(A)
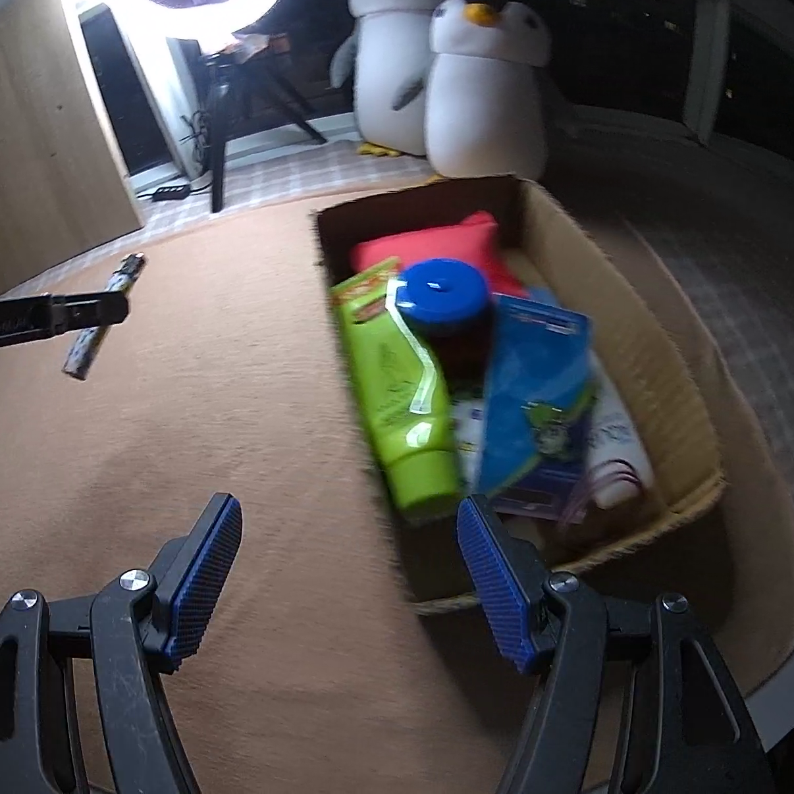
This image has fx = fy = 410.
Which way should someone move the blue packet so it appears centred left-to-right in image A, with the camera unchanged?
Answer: left
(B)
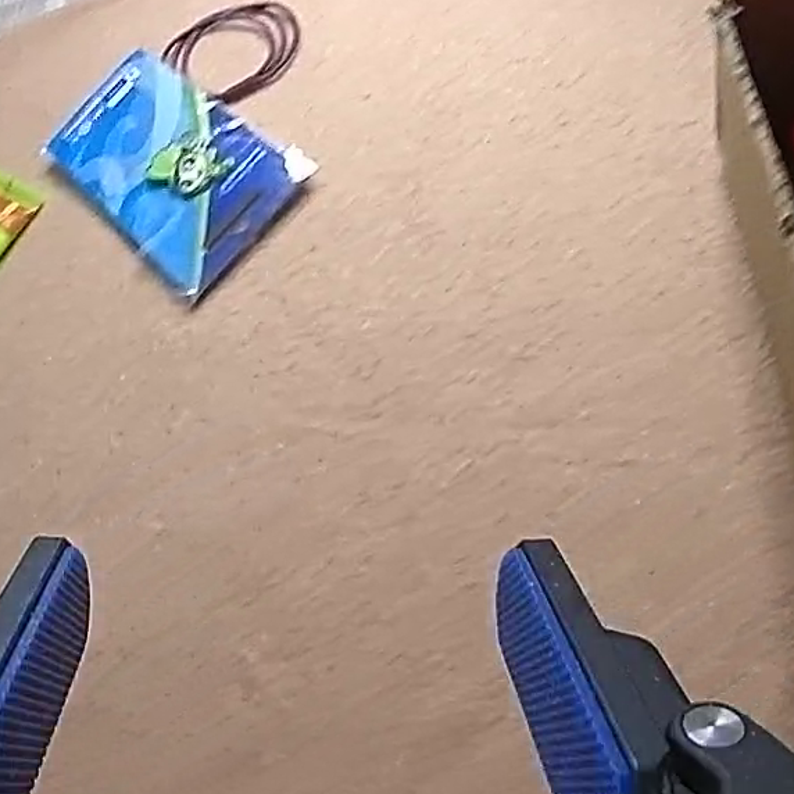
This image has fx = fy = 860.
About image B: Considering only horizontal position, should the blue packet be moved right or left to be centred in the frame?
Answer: right
